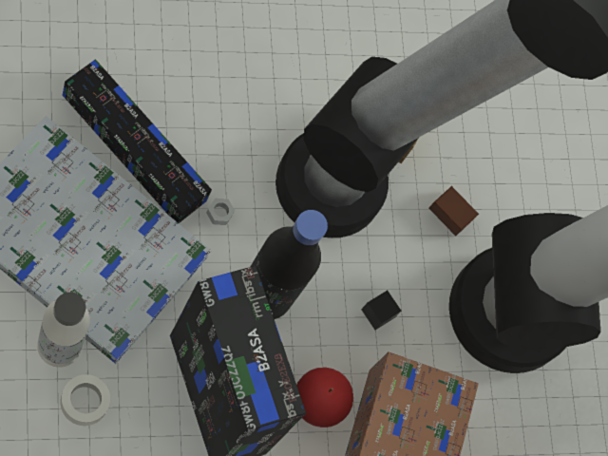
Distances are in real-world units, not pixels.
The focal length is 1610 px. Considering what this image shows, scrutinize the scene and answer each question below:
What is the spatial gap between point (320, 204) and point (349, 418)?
0.233 m

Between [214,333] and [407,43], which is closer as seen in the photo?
[214,333]

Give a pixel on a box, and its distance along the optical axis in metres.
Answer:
[136,142], 1.725 metres

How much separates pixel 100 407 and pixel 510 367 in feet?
1.460

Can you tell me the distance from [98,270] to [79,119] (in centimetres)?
18.0

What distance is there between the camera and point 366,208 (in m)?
1.763

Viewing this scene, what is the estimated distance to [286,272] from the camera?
159.4 cm

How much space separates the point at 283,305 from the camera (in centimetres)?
168.4

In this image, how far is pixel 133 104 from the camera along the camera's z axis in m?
1.739

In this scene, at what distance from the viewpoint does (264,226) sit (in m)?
1.769

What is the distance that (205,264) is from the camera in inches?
68.50

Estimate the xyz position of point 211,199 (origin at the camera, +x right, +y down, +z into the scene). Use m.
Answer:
(-0.101, -0.032, 1.766)

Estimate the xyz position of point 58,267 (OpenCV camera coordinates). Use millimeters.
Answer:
(-257, 41, 1685)

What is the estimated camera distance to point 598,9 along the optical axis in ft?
3.872

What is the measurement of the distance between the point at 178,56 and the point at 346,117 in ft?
1.010

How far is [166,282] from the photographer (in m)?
1.704

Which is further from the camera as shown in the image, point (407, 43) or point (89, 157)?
point (407, 43)

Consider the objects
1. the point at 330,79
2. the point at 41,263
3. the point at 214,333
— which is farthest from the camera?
the point at 330,79
